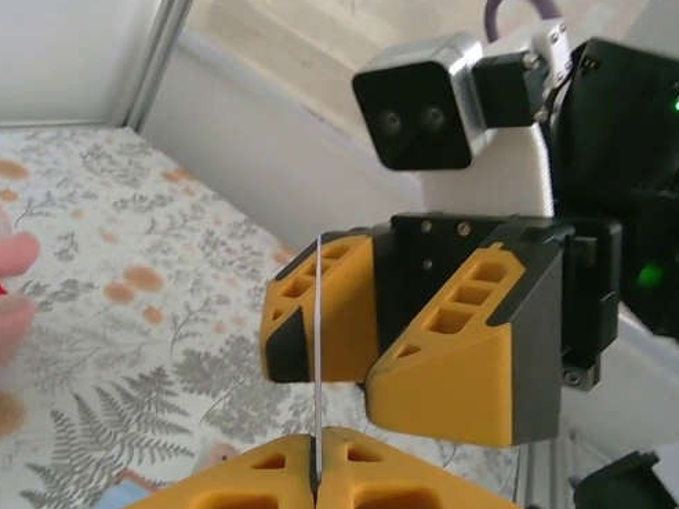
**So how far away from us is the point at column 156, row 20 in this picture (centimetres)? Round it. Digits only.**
80

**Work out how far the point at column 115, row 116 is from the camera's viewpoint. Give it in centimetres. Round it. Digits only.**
86

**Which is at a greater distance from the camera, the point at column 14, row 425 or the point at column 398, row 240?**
point at column 14, row 425

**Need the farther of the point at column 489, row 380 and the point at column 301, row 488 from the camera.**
point at column 489, row 380

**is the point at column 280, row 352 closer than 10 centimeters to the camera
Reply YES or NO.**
NO

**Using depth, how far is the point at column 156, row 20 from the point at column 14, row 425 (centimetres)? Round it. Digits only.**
66

